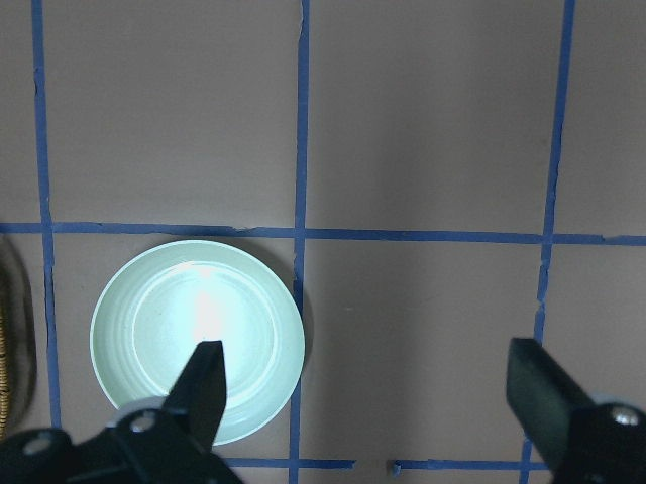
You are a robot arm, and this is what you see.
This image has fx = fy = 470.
- What is the distance between the camera and point x=156, y=157? Report lengths in centimetres. Answer in JSON.
- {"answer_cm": 44.1}
- What distance is point x=180, y=463 from the camera at? Report lengths in centimetres. Answer in JSON.
- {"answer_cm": 8.2}
- Give me the range from the camera to point x=539, y=100. Report lengths in centimetres. Answer in JSON.
- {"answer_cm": 44.1}
- Range to point x=274, y=261? Report lengths in centimetres. Answer in JSON.
- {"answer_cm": 45.6}
- What's the range from the camera to point x=432, y=120? Report lengths in centimetres. Answer in JSON.
- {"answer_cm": 44.1}
- Need depth of point x=104, y=100 from the camera. Report lengths in centimetres. Answer in JSON.
- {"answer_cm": 43.3}
- How far into the scene is point x=392, y=162, counting from the camera? Report lengths in centimetres. Answer in JSON.
- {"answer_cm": 44.6}
